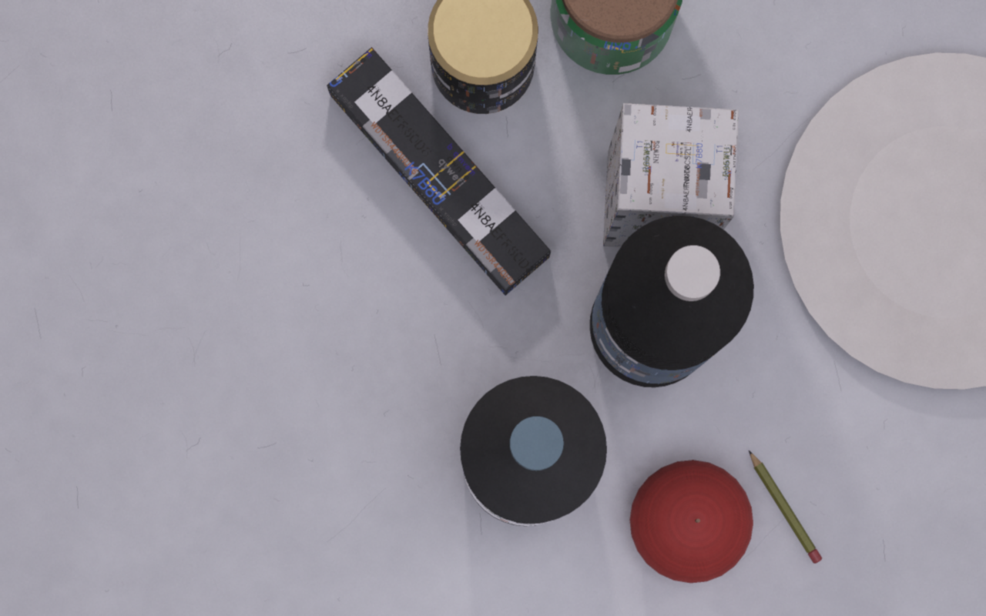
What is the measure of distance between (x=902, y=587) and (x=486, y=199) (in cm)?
39.7

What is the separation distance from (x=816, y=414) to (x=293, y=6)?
472 mm

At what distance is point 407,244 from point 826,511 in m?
0.350

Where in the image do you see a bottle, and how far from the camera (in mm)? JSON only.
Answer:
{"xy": [670, 301], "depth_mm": 1288}

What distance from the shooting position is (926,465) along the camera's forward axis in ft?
5.120

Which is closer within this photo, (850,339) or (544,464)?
(544,464)

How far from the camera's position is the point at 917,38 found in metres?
1.593

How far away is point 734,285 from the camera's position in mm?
1311

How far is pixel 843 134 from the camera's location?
5.163 feet

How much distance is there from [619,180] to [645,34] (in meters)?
0.133

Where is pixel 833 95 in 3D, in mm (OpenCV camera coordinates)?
(241, -150, 1573)

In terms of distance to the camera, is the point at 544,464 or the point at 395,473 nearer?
the point at 544,464

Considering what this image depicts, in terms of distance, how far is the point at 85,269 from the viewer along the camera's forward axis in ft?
5.157

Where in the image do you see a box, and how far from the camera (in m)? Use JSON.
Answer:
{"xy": [669, 167], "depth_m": 1.405}

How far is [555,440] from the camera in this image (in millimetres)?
1250

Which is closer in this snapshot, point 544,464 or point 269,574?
point 544,464

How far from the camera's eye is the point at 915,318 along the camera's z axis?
156.6cm

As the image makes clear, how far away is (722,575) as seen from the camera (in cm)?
150.8

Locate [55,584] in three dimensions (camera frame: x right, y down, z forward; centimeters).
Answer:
(-30.5, 19.2, 154.8)
